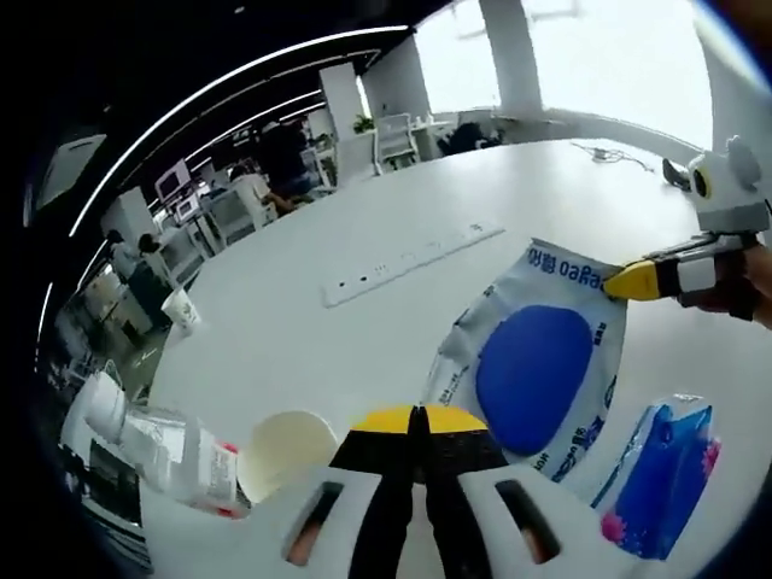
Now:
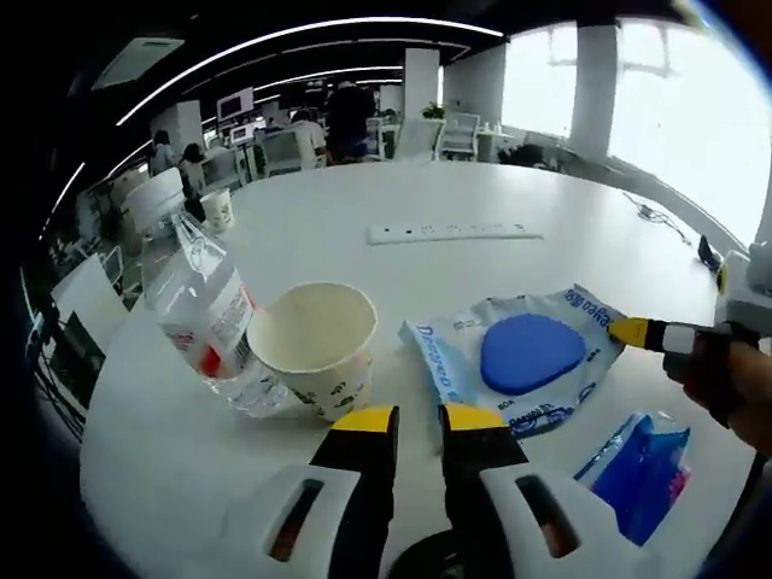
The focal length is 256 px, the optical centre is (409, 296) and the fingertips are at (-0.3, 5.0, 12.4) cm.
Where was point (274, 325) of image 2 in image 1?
[258, 461]
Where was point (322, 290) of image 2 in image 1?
[283, 420]
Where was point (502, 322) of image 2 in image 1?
[485, 349]
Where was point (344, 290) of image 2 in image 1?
[301, 413]
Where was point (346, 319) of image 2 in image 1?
[316, 437]
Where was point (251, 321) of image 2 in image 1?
[238, 467]
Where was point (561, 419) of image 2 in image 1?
[594, 438]
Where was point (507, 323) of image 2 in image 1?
[492, 345]
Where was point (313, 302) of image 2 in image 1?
[281, 429]
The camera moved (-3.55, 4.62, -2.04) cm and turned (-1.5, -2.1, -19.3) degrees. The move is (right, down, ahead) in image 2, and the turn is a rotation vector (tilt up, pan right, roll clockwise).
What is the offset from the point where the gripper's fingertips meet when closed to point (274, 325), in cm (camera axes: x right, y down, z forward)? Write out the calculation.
Match in image 1: (258, 461)
Lens distortion: too large to triangulate
Depth by eye: about 14.4 cm
Right of the camera: about -8.5 cm
Down from the camera: about 1.8 cm
Offset = (right, down, depth) - fingertips = (-8.5, 1.8, 14.4) - (-0.3, 5.0, 12.4) = (-8.2, -3.2, 2.0) cm
If I closed now, would that point be between the fingertips? no
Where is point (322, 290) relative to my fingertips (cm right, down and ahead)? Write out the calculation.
Match in image 1: (283, 420)
Lens distortion: too large to triangulate
Depth by eye: about 15.5 cm
Right of the camera: about -5.5 cm
Down from the camera: about -0.4 cm
Offset = (right, down, depth) - fingertips = (-5.5, -0.4, 15.5) - (-0.3, 5.0, 12.4) = (-5.2, -5.4, 3.1) cm
If I closed now, would that point be between the fingertips? no
